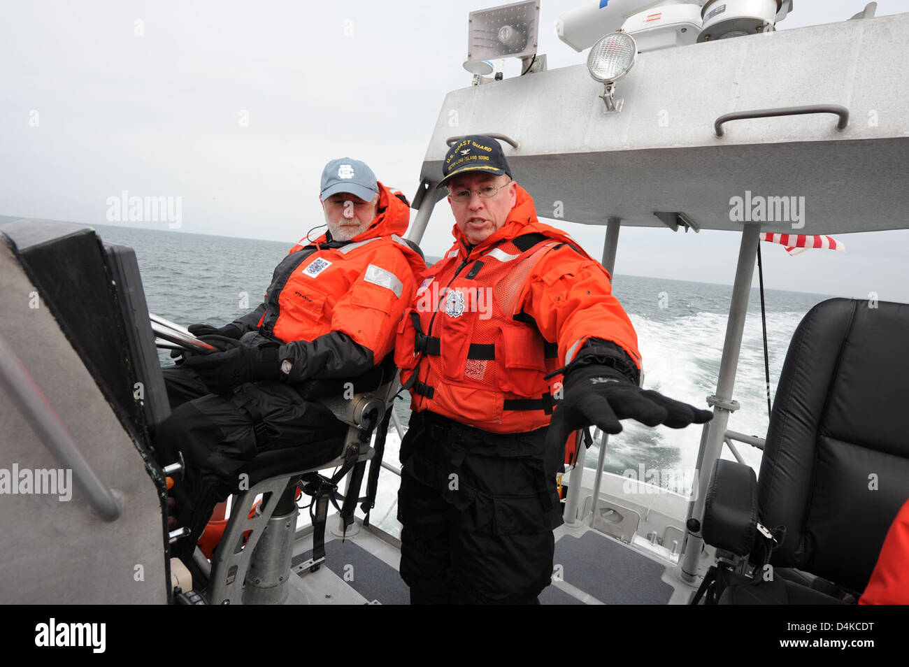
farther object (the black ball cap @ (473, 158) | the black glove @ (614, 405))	black ball cap
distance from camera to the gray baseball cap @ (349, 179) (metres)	1.8
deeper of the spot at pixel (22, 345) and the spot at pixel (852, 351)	spot at pixel (852, 351)
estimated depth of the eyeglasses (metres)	1.5
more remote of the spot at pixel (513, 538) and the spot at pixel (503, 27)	spot at pixel (503, 27)
